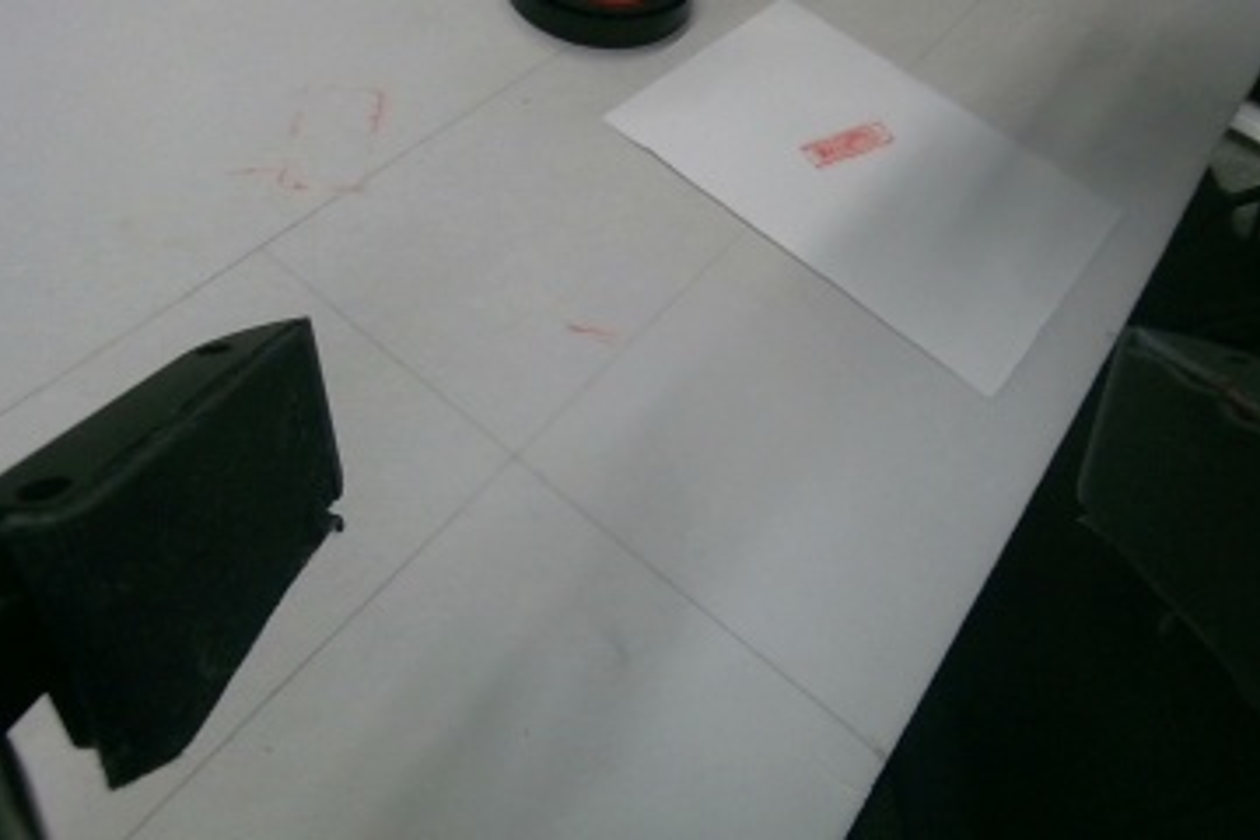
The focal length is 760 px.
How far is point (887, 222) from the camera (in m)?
0.24
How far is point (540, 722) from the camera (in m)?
0.16
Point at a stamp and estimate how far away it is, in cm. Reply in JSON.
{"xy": [855, 141], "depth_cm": 25.7}
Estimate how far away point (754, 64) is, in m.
0.27
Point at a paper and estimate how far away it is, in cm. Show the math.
Pixel: (943, 222)
Edge pixels: (697, 56), (1056, 305)
Size in pixels = sqrt((1056 - 697)^2 + (305 - 56)^2) = 437 px
Actual size: about 14.7 cm
Depth = focal length * actual size / size in pixels = 760 * 14.7 / 437 = 25.6 cm
